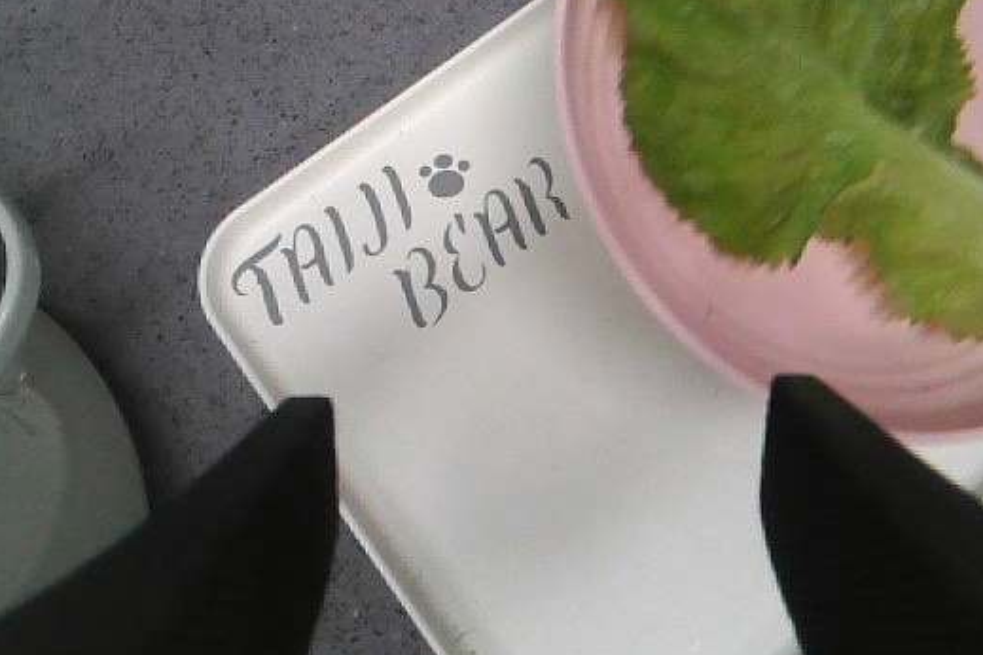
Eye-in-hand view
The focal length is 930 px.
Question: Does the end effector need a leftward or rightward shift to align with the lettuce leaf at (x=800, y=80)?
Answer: right

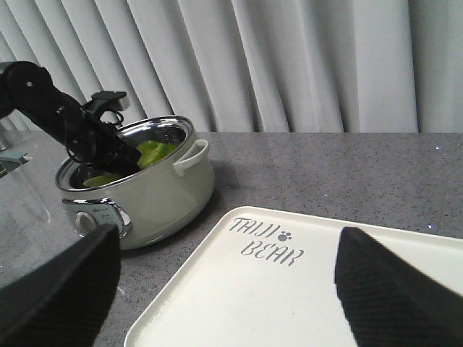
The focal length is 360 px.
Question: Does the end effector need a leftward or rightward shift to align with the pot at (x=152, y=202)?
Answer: left

